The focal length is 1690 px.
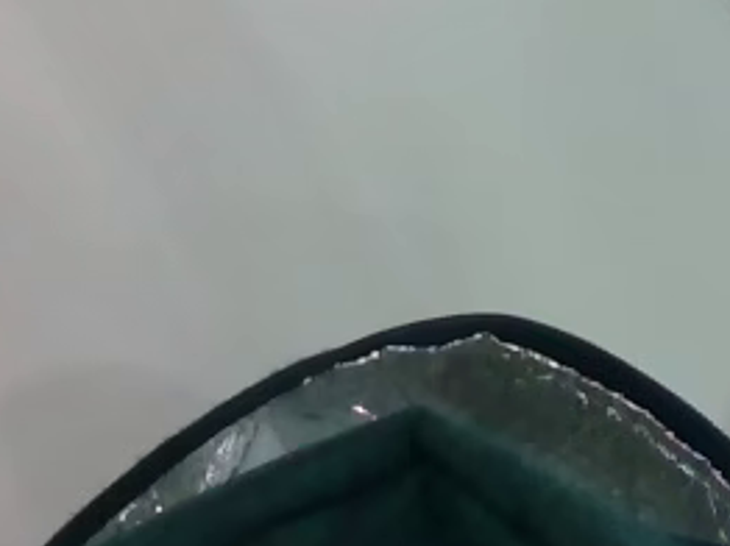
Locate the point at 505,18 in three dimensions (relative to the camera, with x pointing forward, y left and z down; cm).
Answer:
(67.0, -5.5, -10.1)

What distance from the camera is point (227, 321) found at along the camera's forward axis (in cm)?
45.5

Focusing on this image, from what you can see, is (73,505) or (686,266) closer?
(73,505)

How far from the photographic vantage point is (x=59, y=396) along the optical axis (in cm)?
39.9

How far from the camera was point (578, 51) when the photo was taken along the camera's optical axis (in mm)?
704

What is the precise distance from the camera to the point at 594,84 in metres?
0.699

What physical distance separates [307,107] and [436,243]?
0.060 m

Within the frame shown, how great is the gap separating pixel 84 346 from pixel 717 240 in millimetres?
364

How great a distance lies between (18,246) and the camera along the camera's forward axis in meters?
0.416

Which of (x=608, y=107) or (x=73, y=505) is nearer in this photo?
(x=73, y=505)

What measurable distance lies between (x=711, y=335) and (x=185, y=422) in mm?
297

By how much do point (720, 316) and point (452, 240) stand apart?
6.49 inches

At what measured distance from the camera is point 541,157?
24.90 inches

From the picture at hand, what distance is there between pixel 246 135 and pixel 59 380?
0.127m

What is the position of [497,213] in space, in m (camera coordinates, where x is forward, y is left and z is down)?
(0.587, -0.046, -0.021)

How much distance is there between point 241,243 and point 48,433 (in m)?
0.102

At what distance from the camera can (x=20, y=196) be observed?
426 millimetres

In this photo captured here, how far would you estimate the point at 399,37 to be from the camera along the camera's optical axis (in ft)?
1.973

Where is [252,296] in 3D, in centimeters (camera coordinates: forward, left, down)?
(46.7, 3.0, 0.7)

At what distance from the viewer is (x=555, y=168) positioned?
636 mm

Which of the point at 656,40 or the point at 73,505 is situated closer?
the point at 73,505
